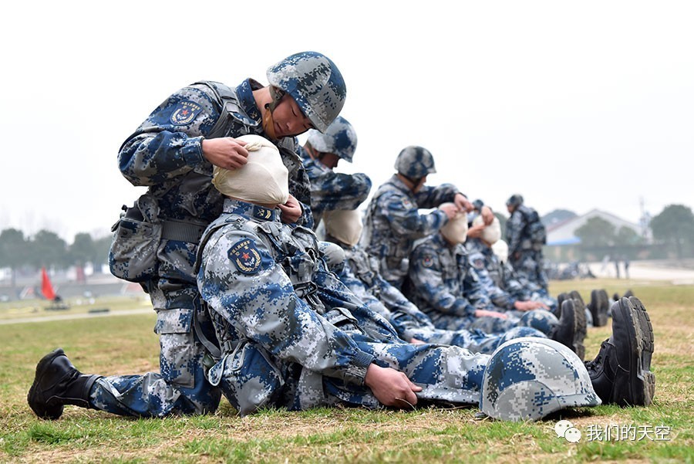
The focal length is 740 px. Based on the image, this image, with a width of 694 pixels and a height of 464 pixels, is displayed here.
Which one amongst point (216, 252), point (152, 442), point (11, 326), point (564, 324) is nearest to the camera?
point (152, 442)

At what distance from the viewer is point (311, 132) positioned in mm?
6945

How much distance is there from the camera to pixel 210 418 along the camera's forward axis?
3748 millimetres

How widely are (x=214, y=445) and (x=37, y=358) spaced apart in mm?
7236

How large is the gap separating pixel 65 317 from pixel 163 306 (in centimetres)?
2192

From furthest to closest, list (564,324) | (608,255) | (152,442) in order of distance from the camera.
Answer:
(608,255) → (564,324) → (152,442)

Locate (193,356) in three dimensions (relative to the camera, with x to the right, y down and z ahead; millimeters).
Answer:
(-856, 694, 4129)

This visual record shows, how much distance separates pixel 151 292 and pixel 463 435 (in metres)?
2.33

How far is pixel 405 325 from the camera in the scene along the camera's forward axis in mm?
6188

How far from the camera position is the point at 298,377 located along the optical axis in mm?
3912

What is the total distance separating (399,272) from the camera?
310 inches

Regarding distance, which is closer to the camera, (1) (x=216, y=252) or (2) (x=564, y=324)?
(1) (x=216, y=252)

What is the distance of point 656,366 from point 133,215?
400 cm

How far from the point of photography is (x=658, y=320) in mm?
10625

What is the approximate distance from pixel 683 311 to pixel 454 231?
21.2ft

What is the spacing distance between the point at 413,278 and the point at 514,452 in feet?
17.7

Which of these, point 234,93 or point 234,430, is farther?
point 234,93

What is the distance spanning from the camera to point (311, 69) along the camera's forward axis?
430 centimetres

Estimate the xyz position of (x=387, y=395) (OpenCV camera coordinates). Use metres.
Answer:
(0.20, 0.81, 3.67)

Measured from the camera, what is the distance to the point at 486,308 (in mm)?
8328

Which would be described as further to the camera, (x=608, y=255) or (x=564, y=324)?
(x=608, y=255)

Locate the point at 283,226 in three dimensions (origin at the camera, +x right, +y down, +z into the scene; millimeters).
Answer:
(-366, -31, 4250)

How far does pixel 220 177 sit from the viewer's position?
4.06 meters
